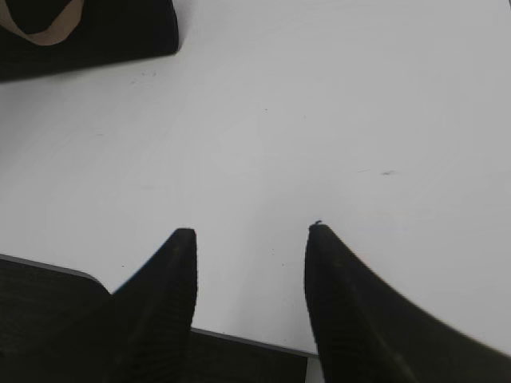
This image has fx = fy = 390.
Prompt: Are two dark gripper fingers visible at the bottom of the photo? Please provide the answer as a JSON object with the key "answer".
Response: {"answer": "yes"}

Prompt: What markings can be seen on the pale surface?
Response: The pale surface bears a few small, scattered dark specks.

Prompt: Up or down relative to the camera picture to get the arm pointing at the spot near (53,37)?
Response: Up.

Prompt: What's the lateral misalignment of the spot near (53,37) relative to the jaws? Roughly is fine.
Response: Left 8 inches.

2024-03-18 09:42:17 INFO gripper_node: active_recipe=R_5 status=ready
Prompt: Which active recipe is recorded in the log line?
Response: The active recipe recorded in the log line is R_5.

Prompt: What advance is still needed to bring the fingertips level with the spot near (53,37)? Roughly is fine.
Response: Approximately 13 inches.

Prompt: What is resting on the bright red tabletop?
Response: The surface is white or pale grey, not red.

